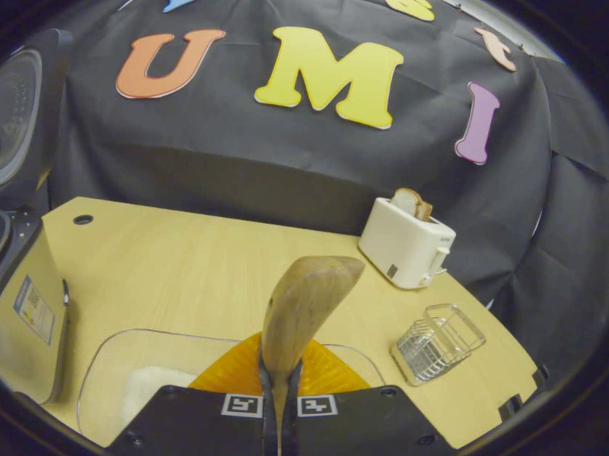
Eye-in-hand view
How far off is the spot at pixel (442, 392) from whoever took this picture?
Approx. 20.8 cm.
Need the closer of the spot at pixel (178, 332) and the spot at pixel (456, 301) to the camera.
The spot at pixel (178, 332).
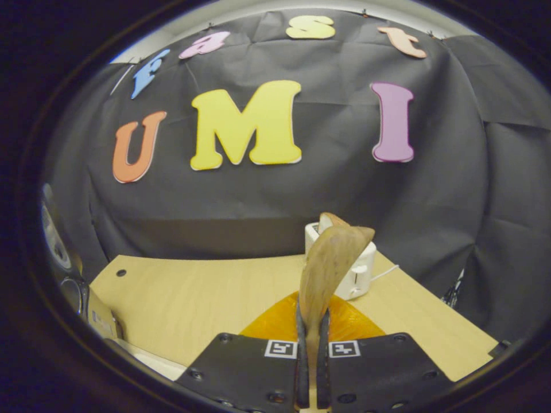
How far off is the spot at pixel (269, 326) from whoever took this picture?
Approx. 8.5 cm.
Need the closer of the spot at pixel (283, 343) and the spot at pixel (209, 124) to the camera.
The spot at pixel (283, 343).
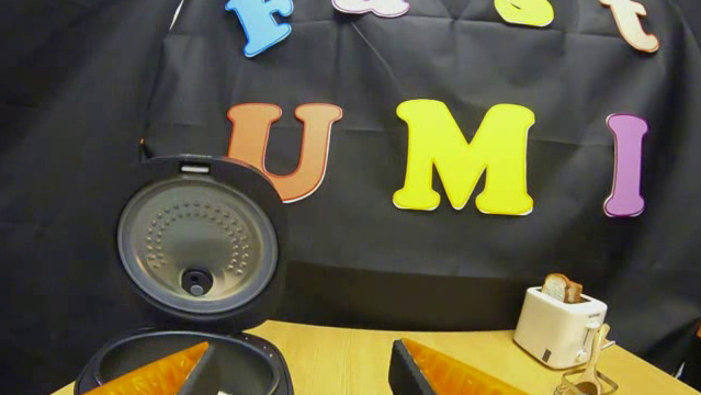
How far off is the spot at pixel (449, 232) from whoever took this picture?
Approx. 76.6 cm.
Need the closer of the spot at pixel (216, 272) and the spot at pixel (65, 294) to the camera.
The spot at pixel (216, 272).
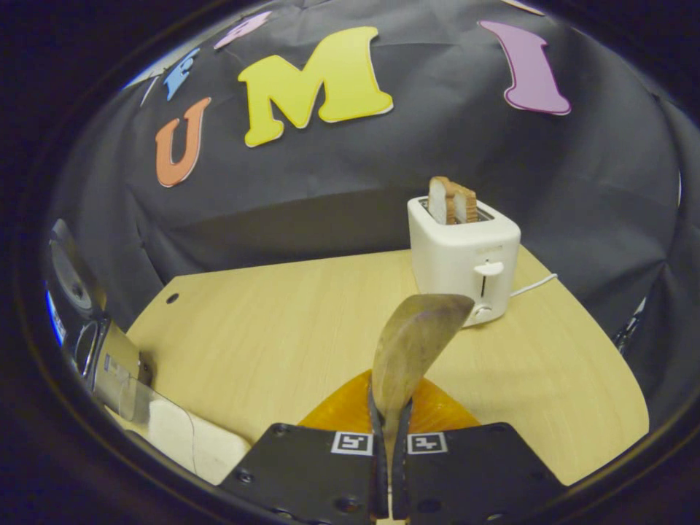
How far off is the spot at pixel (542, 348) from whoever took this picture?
Approx. 22.6 cm.
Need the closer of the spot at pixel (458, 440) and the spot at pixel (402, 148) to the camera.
The spot at pixel (458, 440).
